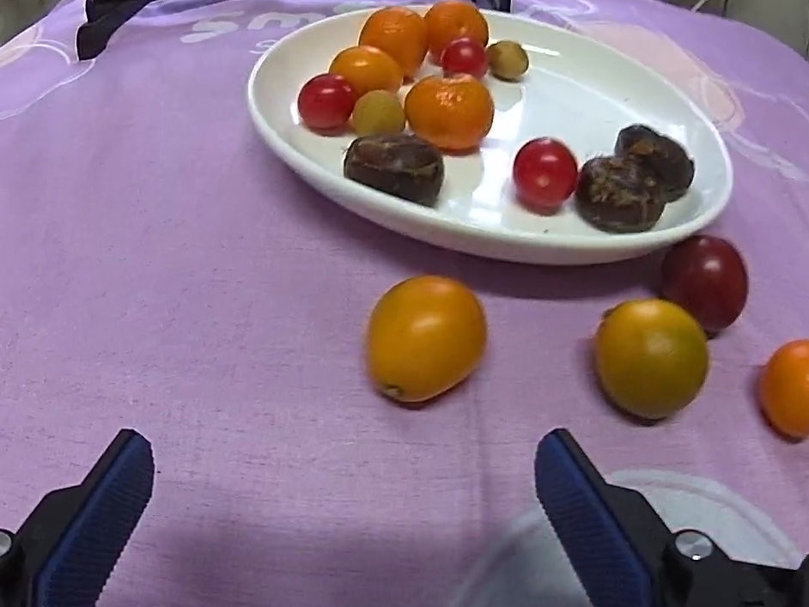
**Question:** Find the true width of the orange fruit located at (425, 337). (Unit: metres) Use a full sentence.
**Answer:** The orange fruit located at (425, 337) is roughly 0.037 m across.

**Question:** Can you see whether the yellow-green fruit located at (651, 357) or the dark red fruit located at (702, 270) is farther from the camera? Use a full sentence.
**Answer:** Comparing the yellow-green fruit located at (651, 357) with the dark red fruit located at (702, 270), the object at greater depth is the dark red fruit.

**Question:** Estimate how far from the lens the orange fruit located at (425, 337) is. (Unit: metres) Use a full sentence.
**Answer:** The estimated depth of the orange fruit located at (425, 337) from the camera is 0.150 m.

